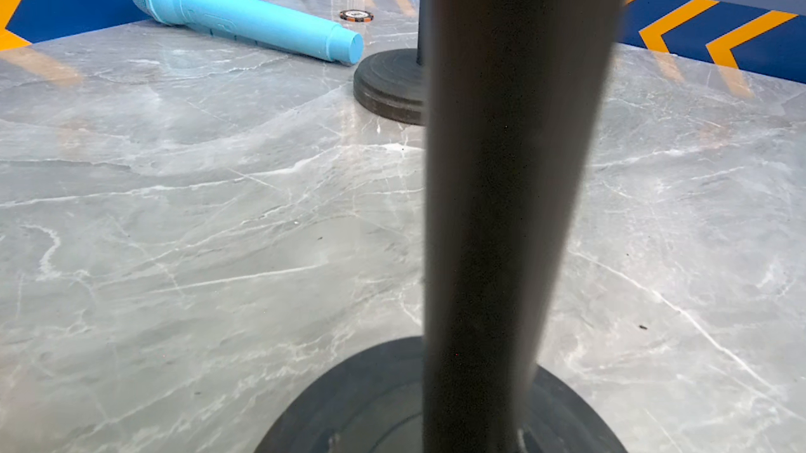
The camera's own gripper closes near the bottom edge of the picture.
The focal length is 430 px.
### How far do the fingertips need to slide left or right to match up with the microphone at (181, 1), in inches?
Close to 9 in to the left.

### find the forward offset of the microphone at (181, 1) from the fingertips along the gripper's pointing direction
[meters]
0.37 m from the fingertips.

